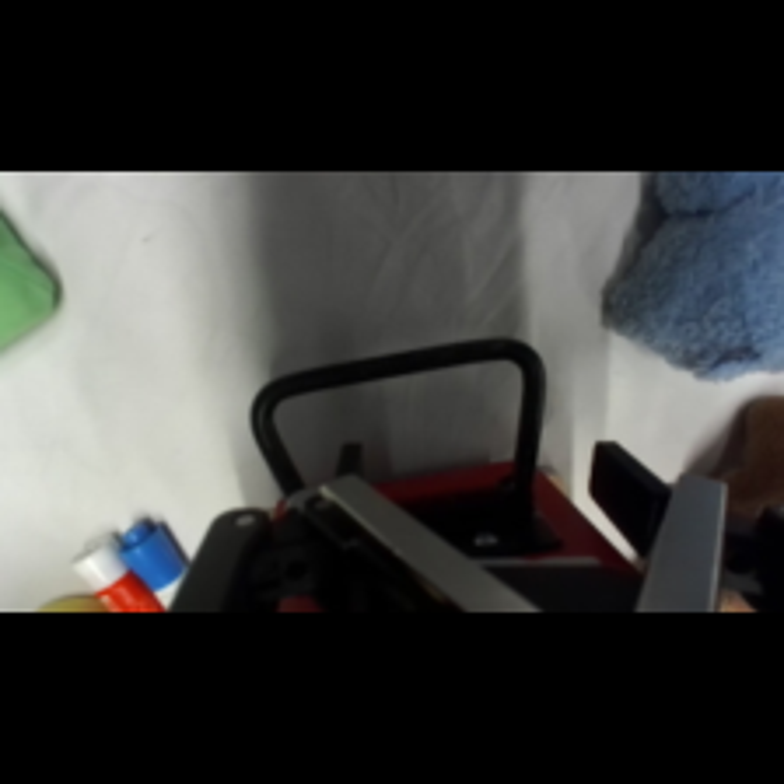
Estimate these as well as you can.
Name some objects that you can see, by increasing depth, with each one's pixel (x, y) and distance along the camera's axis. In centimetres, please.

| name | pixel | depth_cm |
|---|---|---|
| green cloth | [26, 288] | 15.5 |
| blue fluffy towel | [705, 295] | 15.5 |
| red and white tube | [99, 565] | 19.1 |
| blue marker | [152, 551] | 19.4 |

